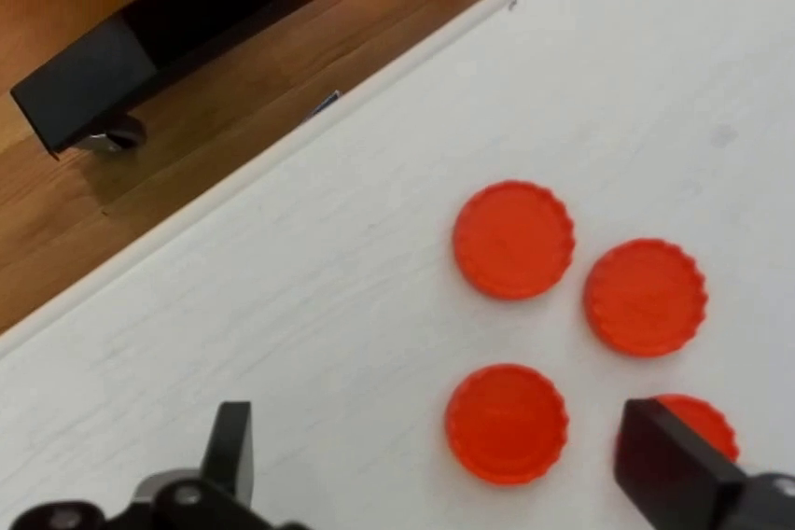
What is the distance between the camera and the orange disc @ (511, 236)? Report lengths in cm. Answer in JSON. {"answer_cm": 17.9}
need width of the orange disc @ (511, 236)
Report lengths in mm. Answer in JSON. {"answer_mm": 31}
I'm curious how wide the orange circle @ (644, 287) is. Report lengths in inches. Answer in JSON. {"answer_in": 1.3}
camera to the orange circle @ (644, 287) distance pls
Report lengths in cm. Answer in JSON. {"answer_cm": 18.1}
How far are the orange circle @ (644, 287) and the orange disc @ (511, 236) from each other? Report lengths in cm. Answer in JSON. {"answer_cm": 3.8}
